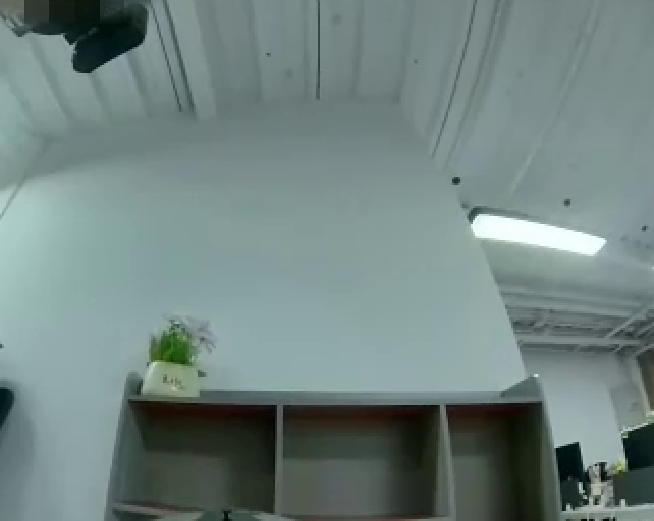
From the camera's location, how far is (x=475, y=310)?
0.89 meters

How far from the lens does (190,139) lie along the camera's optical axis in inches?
55.20

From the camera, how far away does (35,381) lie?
55.2 cm

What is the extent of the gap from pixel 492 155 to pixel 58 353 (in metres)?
2.65

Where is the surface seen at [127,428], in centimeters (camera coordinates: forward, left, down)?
(43.7, 37.1, 30.9)

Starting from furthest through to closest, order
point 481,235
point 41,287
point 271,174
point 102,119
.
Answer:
point 481,235 > point 102,119 > point 271,174 > point 41,287

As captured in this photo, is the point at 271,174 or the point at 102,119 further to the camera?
the point at 102,119

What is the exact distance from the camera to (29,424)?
0.47 meters

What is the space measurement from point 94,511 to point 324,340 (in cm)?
69.2

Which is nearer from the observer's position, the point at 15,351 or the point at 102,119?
the point at 15,351

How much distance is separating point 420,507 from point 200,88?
1.80m

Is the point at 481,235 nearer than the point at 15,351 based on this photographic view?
No

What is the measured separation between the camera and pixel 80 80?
53.45 inches

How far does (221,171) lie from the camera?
47.96 inches

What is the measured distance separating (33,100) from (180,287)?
1734 millimetres

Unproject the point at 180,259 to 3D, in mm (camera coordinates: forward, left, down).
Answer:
(889, 443, -20)

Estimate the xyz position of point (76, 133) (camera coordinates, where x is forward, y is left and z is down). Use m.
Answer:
(1.550, 1.464, -0.920)

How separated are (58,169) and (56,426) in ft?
4.64

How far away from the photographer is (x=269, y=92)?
1712mm

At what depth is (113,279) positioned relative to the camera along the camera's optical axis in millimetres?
814

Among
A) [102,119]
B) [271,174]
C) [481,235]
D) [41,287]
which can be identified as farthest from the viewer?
[481,235]

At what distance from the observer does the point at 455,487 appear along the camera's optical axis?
0.56 m

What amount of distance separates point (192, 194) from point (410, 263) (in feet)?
2.62
